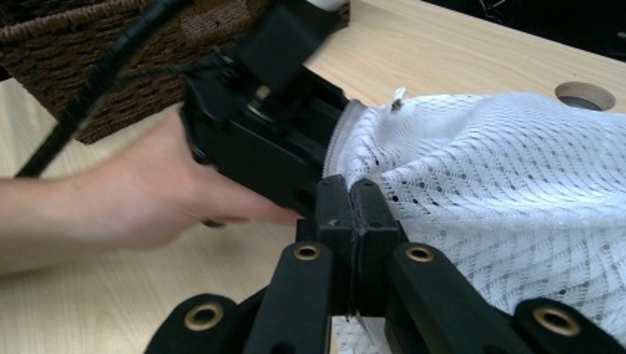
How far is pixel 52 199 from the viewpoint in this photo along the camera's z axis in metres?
0.17

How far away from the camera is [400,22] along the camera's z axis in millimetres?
452

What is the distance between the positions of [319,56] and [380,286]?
0.38 metres

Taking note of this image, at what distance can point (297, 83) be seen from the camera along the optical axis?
5.97 inches

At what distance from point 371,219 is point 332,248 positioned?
12mm

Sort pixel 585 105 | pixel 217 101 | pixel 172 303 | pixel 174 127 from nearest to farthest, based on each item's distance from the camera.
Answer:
pixel 217 101
pixel 174 127
pixel 172 303
pixel 585 105

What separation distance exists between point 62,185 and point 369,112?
16.5 centimetres

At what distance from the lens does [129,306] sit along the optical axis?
22.2 centimetres

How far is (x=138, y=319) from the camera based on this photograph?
215 millimetres

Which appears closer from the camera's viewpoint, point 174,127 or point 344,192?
point 344,192

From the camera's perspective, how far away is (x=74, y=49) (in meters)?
0.28

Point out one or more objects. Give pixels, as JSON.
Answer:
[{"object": "mesh bag", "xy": [501, 183]}]

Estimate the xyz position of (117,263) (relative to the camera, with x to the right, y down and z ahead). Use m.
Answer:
(-0.150, 0.067, 0.245)

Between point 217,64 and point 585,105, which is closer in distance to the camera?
point 217,64

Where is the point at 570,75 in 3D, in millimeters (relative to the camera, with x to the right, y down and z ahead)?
(276, -108, 340)

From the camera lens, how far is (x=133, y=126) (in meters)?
0.36

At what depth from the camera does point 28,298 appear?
0.23 m
